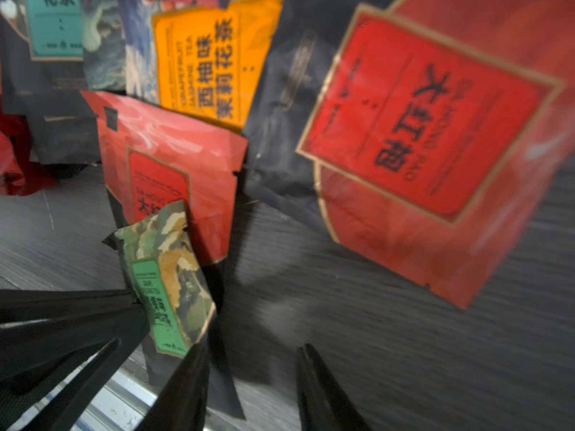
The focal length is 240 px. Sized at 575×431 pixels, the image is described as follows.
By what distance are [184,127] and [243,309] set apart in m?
0.076

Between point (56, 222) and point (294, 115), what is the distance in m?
0.188

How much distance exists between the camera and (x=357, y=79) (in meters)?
0.064

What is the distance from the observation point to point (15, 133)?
4.24 inches

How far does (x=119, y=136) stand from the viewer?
0.089m

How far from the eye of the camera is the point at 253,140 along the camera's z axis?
0.074m

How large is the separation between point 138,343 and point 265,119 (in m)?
0.111

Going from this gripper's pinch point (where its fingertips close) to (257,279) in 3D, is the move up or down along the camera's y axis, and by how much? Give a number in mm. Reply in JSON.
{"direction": "up", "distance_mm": 25}

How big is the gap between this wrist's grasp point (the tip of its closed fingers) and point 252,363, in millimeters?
22

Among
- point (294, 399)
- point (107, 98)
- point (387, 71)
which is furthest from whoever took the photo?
point (294, 399)

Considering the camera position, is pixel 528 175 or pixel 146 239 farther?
pixel 146 239

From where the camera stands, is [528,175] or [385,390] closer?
[528,175]

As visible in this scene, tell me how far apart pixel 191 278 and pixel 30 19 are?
11.9cm

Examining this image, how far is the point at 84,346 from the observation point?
8.5cm

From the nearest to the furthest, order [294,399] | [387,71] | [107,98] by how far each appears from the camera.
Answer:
[387,71], [107,98], [294,399]

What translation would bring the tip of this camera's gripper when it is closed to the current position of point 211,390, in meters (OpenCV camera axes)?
(-0.026, 0.028, 0.018)

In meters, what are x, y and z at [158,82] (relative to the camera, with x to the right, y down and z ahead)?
(-0.045, -0.042, 0.078)

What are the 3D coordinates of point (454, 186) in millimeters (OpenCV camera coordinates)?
(41, -7, 66)

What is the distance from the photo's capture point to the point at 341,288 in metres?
0.094

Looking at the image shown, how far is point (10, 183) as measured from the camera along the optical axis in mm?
121

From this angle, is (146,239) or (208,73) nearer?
(208,73)

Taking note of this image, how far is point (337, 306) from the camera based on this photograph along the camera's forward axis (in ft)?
0.313

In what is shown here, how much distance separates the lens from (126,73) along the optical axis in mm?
83

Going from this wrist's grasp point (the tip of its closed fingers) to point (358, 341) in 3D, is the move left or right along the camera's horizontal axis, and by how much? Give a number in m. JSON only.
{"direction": "right", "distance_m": 0.037}

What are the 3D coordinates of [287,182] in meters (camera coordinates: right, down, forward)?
(-0.001, -0.009, 0.075)

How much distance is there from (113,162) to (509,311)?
0.149 meters

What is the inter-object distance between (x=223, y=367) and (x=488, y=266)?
0.102m
